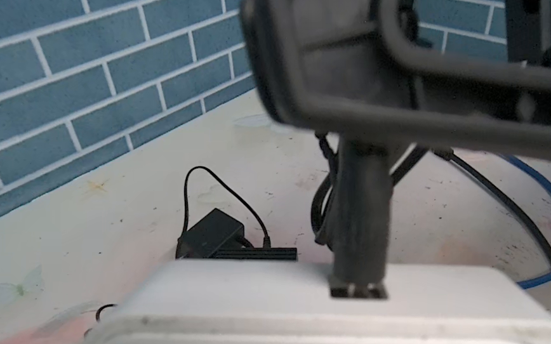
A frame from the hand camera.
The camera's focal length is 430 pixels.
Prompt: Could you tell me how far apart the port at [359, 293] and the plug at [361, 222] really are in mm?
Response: 9 millimeters.

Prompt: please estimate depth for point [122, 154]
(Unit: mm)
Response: 593 millimeters.

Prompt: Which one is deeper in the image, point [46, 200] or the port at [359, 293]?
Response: Point [46, 200].

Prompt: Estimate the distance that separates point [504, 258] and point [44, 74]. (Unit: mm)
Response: 494 millimeters.

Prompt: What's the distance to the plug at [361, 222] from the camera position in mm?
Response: 57 millimeters.

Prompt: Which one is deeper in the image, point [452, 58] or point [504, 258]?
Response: Point [504, 258].

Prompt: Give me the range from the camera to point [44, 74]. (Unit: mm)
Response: 508 millimeters.

